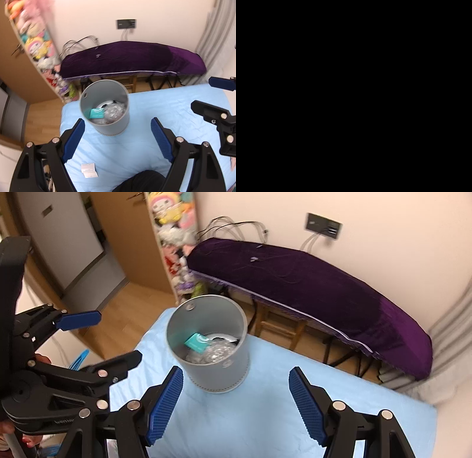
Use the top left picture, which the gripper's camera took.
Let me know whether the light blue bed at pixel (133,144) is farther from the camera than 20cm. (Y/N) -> Y
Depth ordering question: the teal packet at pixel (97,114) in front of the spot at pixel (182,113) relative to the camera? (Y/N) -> Y
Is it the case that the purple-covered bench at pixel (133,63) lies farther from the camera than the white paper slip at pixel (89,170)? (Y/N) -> Y
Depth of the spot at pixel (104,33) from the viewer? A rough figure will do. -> 74cm or so.
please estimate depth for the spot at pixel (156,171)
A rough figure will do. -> Maybe 46cm.
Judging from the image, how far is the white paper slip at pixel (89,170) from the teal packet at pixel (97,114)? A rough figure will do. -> About 36cm.
